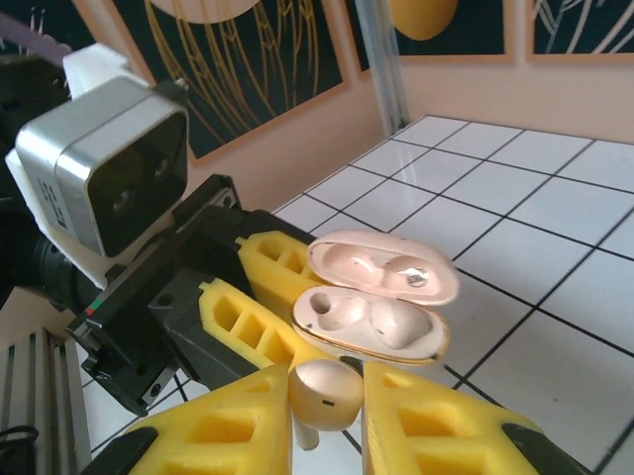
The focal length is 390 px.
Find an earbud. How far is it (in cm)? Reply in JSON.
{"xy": [327, 390], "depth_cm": 8.2}
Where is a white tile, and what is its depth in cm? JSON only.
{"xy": [553, 375], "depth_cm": 30.2}
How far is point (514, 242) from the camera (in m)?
0.423
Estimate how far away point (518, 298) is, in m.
0.368
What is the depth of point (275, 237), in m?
0.162
